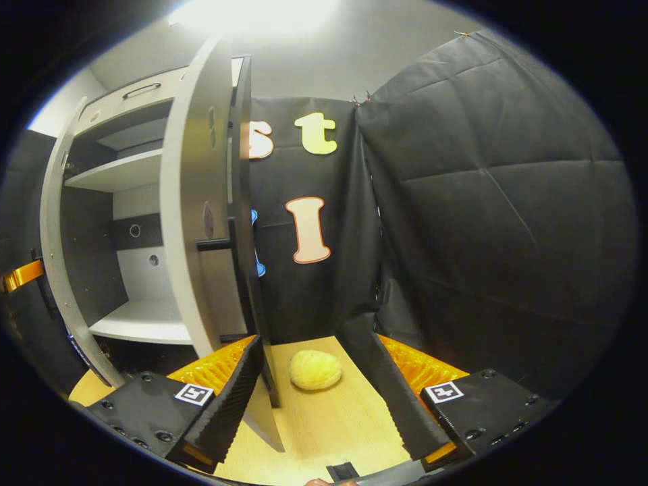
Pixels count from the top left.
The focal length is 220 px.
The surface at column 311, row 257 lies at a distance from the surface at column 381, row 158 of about 55.1 centimeters.
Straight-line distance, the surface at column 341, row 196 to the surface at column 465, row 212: 55.1 centimeters.
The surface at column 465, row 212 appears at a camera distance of 49.3 centimeters.
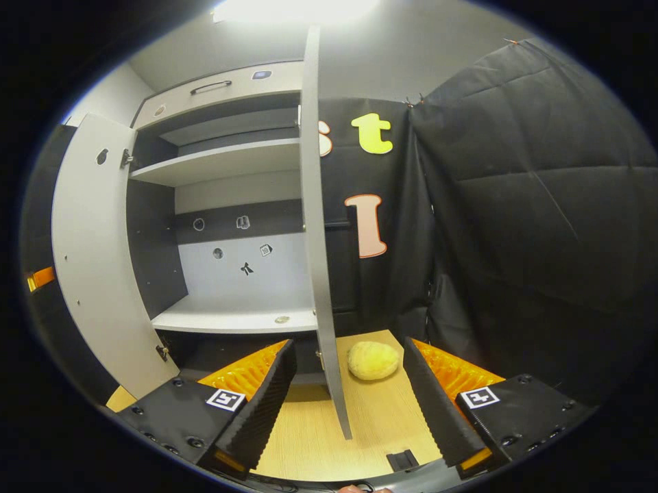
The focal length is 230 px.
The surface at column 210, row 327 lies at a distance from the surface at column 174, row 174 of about 44.5 centimeters.
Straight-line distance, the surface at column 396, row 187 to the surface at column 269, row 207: 59.3 centimeters.
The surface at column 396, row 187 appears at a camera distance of 94.5 centimeters.
